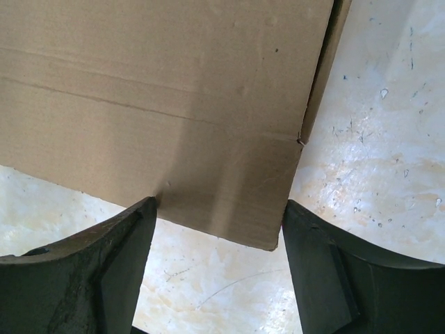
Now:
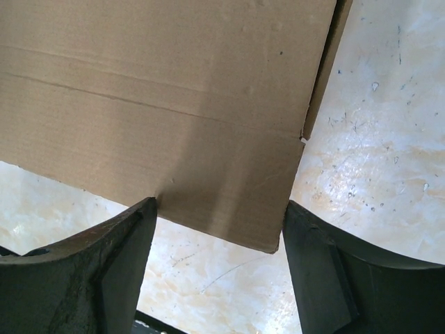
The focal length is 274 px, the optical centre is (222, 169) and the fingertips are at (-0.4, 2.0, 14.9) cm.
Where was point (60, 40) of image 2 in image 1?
[37, 36]
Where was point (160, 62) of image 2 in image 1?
[147, 61]
